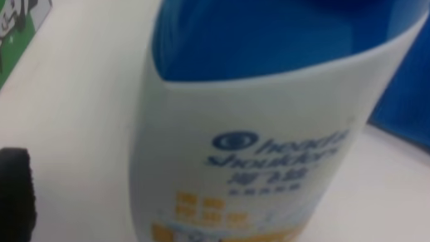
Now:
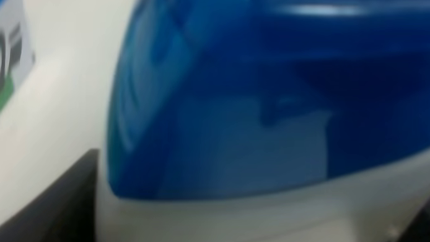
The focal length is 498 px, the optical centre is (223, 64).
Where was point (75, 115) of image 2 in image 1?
[93, 52]
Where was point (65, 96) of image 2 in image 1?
[83, 36]
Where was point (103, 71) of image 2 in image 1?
[117, 12]
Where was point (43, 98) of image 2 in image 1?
[63, 38]
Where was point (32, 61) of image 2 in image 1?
[50, 6]
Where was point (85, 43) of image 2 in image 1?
out of view
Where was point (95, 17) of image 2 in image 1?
out of view
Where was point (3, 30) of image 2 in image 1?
out of view
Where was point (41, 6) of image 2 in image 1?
out of view
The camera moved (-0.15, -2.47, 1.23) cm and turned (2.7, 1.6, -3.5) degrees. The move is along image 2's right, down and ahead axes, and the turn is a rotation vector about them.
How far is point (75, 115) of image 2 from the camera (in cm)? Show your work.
Match in image 1: (93, 52)
Lens distortion: small
Without the rotation = (93, 52) rotated by (-2.7, -1.6, 3.5) degrees = (78, 67)
Disparity in y = 67 - 115 = -48 px
Pixels from centre = 67 - 64 = 3 px
Depth = (focal length * move down - pixels from centre * move ahead) / disparity = (498 * (-2.47) - 3 * 1.23) / (-48) = (-1230.06 - 3.69) / (-48) = -1233.75 / (-48) = 25.7 cm
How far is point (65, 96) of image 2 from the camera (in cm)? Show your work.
Match in image 1: (83, 36)
Lens distortion: small
Without the rotation = (83, 36) rotated by (-2.7, -1.6, 3.5) degrees = (69, 50)
Disparity in y = 50 - 96 = -46 px
Pixels from centre = 50 - 64 = -14 px
Depth = (focal length * move down - pixels from centre * move ahead) / disparity = (498 * (-2.47) - (-14) * 1.23) / (-46) = (-1230.06 - (-17.22)) / (-46) = -1212.84 / (-46) = 26.4 cm
